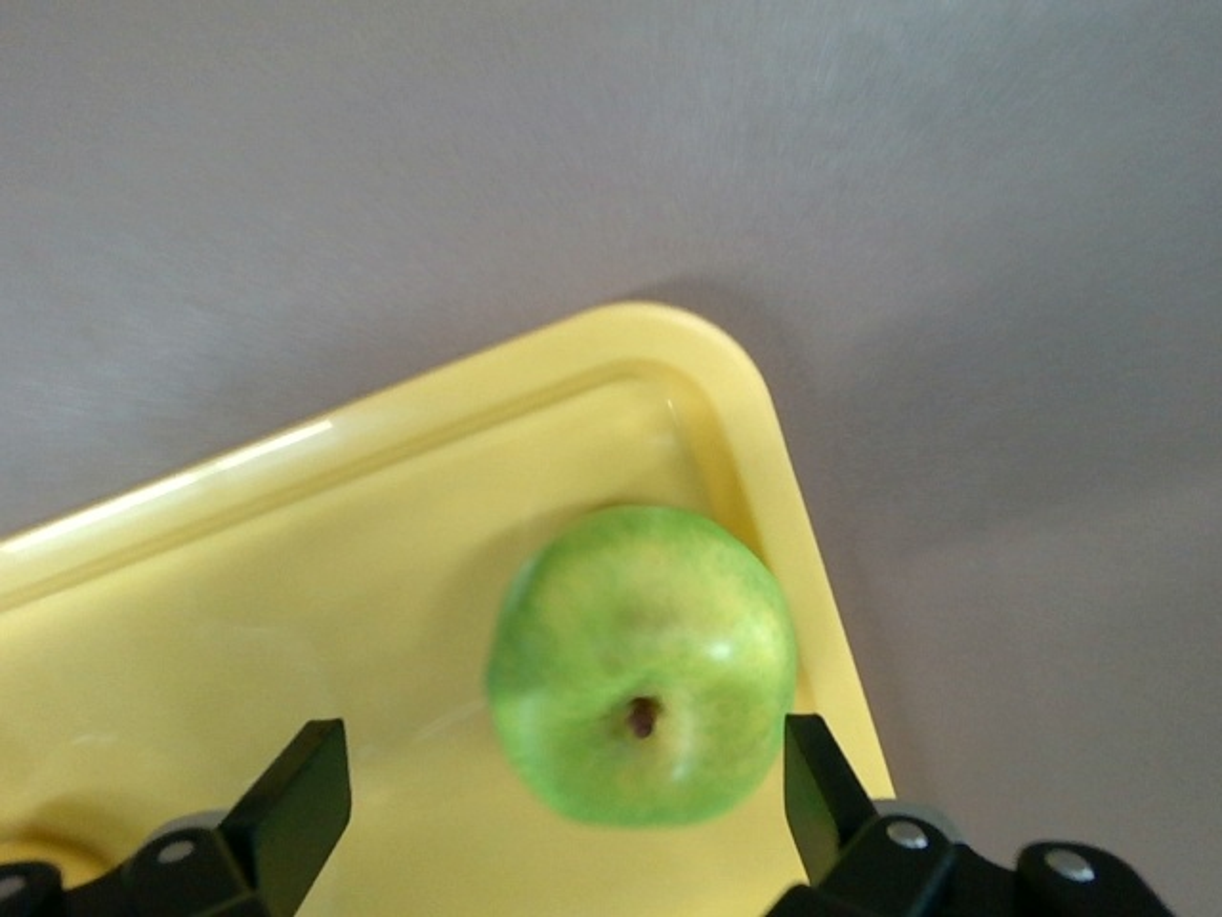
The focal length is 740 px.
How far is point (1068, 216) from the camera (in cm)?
20.3
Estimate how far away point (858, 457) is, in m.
0.224
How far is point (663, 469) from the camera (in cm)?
20.8
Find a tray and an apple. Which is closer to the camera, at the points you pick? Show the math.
Tray: at (312, 574), depth: about 21.6 cm
Apple: at (642, 663), depth: about 16.7 cm
Depths: 16.7 < 21.6
Closer to the camera: apple
